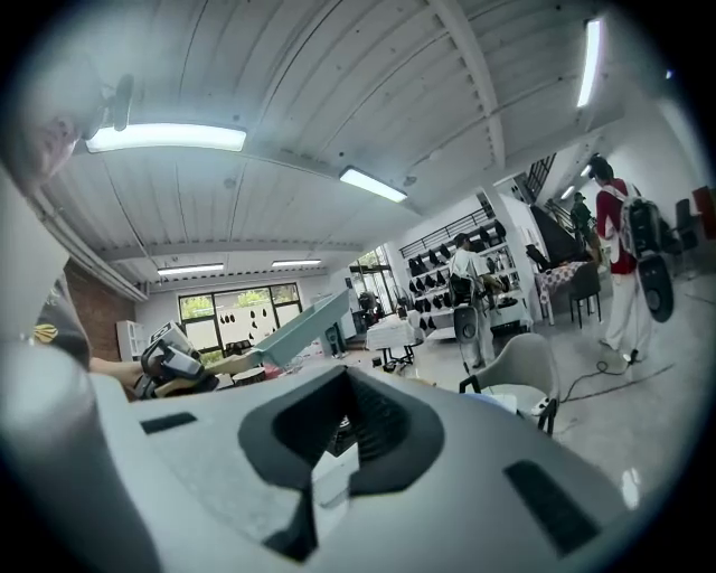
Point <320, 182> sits 220 cm from the camera.
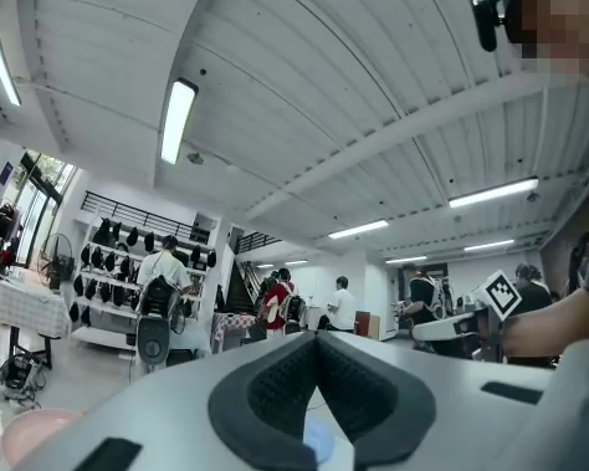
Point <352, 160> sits 214 cm from the camera.
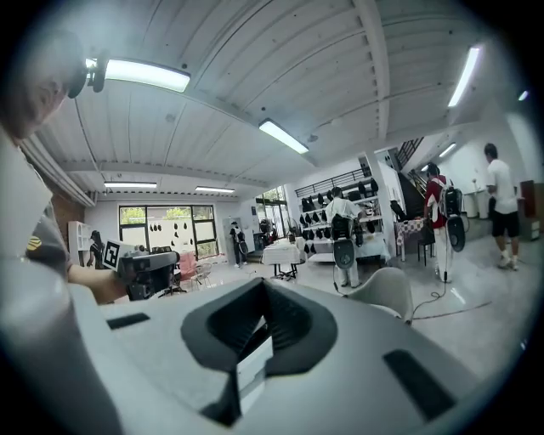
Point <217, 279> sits 336 cm from the camera.
